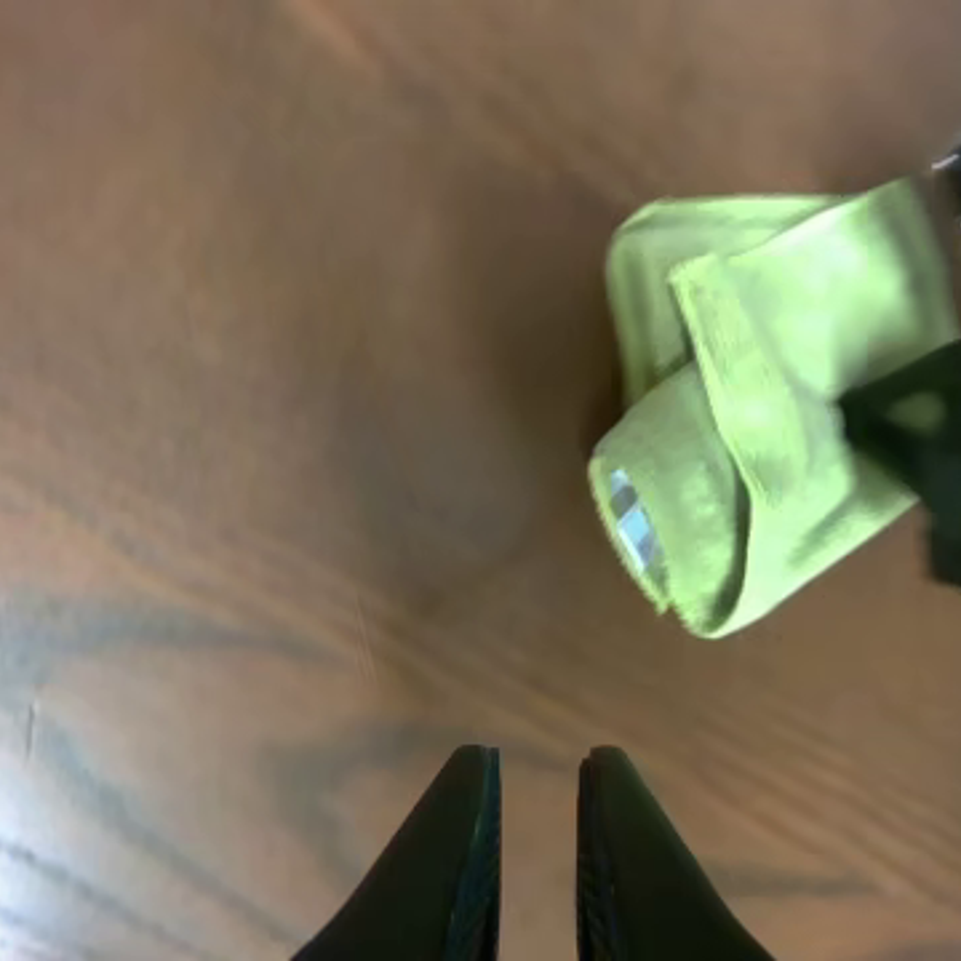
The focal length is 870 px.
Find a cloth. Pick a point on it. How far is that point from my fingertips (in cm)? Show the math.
Where the fingertips would meet: pixel (523, 789), depth ≈ 9.5 cm
Cloth: pixel (778, 292), depth ≈ 28.5 cm
Forward = object depth − fingertip depth = 28.5 − 9.5 = 19.0 cm
Right of the fingertips ≈ 8.2 cm
Down from the fingertips ≈ -9.6 cm
Distance = √(forward² + right² + down²) = √(19.0² + 8.2² + (-9.6)²) = 22.8 cm
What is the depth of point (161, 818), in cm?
24.3
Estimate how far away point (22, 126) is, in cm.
25.5
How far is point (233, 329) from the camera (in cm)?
26.8
